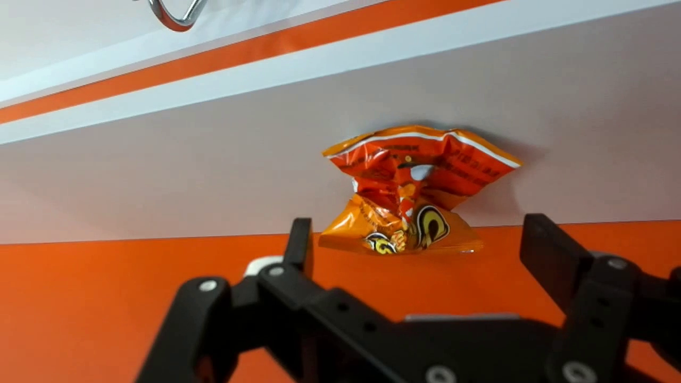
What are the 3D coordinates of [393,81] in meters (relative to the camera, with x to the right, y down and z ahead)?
(0.027, -0.056, 0.207)

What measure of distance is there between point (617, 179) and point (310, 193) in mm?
220

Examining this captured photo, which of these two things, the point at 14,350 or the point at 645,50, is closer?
the point at 645,50

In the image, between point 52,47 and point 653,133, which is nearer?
point 653,133

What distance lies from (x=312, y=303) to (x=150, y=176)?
298 mm

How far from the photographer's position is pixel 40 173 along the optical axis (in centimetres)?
36.6

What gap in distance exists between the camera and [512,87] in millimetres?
199

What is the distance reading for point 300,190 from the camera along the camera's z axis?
0.325 m

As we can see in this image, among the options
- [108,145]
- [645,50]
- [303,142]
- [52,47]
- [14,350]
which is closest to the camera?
[645,50]

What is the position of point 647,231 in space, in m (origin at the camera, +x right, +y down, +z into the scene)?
(0.229, 0.033, 0.294)

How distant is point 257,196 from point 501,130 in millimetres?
211

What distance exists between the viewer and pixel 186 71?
74.0cm

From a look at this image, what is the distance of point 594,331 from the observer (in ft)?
0.258

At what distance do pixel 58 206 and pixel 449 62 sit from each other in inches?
17.83

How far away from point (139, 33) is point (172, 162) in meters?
0.706

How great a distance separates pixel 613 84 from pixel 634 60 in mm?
15

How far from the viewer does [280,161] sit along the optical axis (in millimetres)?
292

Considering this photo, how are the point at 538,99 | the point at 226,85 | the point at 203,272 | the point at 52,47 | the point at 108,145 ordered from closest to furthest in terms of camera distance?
the point at 538,99
the point at 226,85
the point at 108,145
the point at 203,272
the point at 52,47

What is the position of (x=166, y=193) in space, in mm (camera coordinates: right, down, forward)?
(-169, 6, 369)

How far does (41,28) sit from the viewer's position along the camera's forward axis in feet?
2.915

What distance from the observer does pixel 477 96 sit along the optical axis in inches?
8.15

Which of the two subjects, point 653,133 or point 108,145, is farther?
point 108,145

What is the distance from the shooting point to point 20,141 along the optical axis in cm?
31.9
